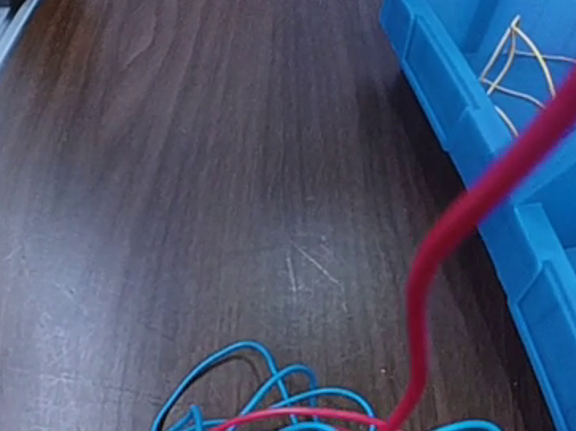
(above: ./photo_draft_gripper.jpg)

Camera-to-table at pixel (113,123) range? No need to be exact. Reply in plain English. The camera is separated from the table at pixel (113,123) by 29 cm.
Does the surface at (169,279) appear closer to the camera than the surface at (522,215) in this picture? No
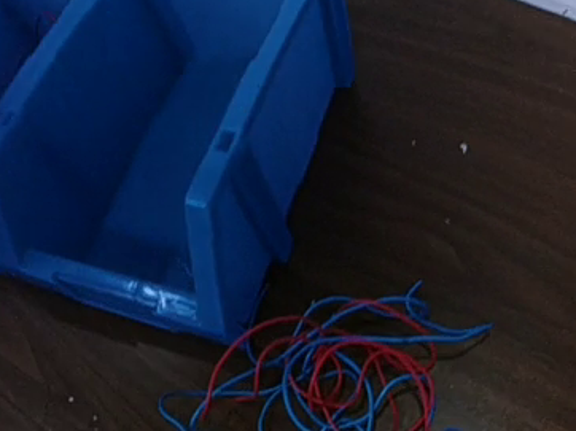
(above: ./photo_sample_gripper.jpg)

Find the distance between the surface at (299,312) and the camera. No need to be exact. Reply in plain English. In camera coordinates, the surface at (299,312) has a depth of 30 cm.
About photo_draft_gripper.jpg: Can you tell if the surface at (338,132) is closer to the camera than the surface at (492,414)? No
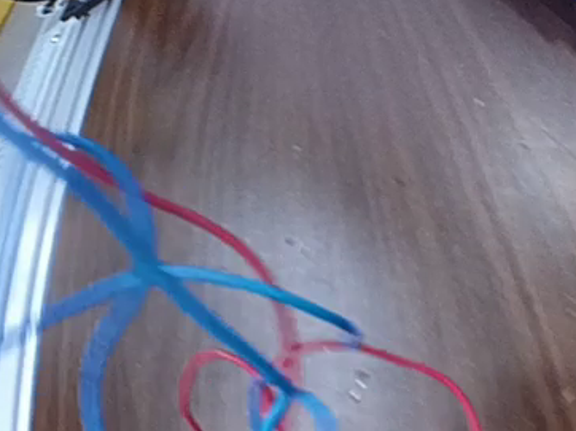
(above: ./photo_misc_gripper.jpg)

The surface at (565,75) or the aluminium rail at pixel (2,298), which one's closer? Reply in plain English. Of the aluminium rail at pixel (2,298) and the surface at (565,75), nearest the camera position is the surface at (565,75).
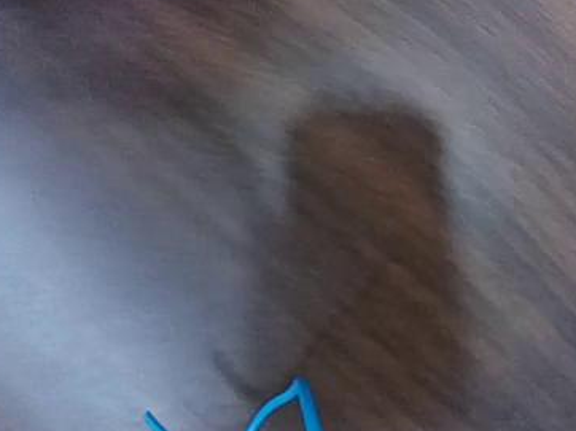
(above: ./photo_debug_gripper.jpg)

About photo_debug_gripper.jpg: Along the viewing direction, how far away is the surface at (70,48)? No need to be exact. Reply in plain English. The distance between the lens and the surface at (70,48) is 13 cm.
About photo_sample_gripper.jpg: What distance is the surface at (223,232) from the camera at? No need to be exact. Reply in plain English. From the lens, the surface at (223,232) is about 24 cm away.
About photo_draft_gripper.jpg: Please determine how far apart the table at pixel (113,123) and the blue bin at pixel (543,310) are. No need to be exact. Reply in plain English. Straight-line distance, the table at pixel (113,123) to the blue bin at pixel (543,310): 23 cm.
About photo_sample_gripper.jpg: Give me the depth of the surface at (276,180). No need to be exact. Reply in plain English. The surface at (276,180) is at a depth of 30 cm.
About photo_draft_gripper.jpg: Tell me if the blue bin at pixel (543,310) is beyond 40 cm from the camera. No
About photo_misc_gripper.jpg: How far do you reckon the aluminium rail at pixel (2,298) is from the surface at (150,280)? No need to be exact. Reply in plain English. The vector from the aluminium rail at pixel (2,298) to the surface at (150,280) has a length of 14 cm.
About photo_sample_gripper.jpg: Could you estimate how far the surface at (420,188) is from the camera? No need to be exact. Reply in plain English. The depth of the surface at (420,188) is 32 cm.
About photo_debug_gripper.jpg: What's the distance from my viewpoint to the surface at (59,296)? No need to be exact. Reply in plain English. Along the camera's viewing axis, the surface at (59,296) is 13 cm out.
